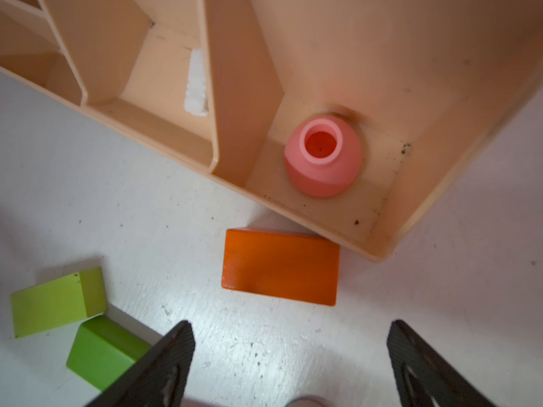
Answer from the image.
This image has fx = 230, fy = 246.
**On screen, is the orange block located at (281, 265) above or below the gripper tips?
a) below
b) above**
b

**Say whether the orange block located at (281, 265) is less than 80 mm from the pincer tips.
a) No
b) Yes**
b

